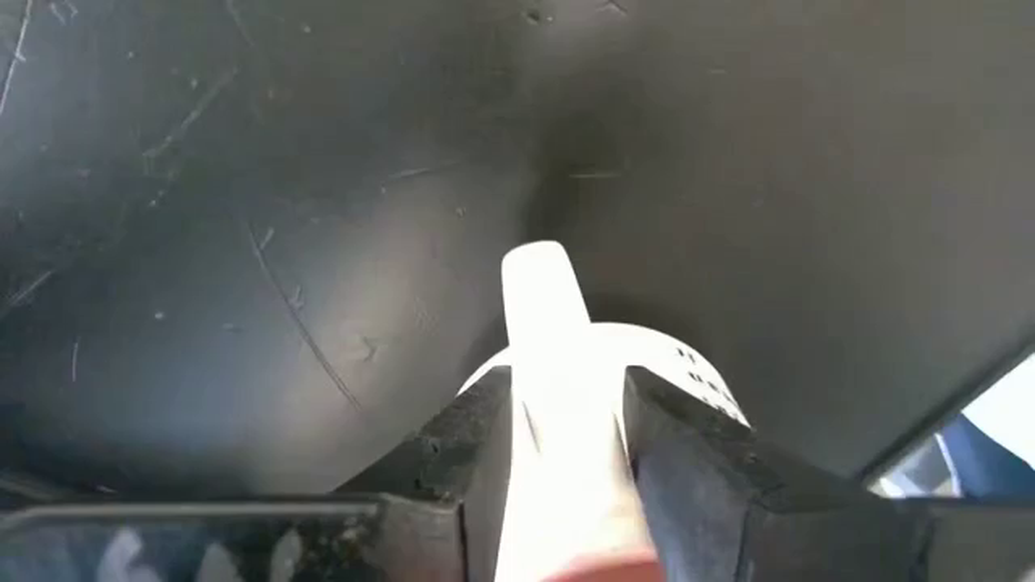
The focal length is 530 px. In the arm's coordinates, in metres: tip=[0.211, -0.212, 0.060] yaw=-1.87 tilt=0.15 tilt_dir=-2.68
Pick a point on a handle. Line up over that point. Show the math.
Handle: at (558, 422)
Going straight down, the gripper lands at: (570, 387)
Gap right in the picture ≈ -0.004 m
Gap up in the picture ≈ 0.001 m
Picture right, in the arm's axes = (cos(yaw), sin(yaw)) = (cos(-1.87), sin(-1.87)) = (-0.295, -0.956)
Picture up, in the arm's axes = (-sin(yaw), cos(yaw)) = (0.956, -0.295)
Move = gap right · picture right + gap up · picture up = -0.004 · (-0.295, -0.956) + 0.001 · (0.956, -0.295) = (0.002, 0.004) m
New position = tip + move = (0.211, -0.212) + (0.002, 0.004) = (0.213, -0.208) m
Length of the move = √(0.002² + 0.004²) = 0.004 m
Already lined up (within 0.02 m)? 0.004 < 0.02, so yes
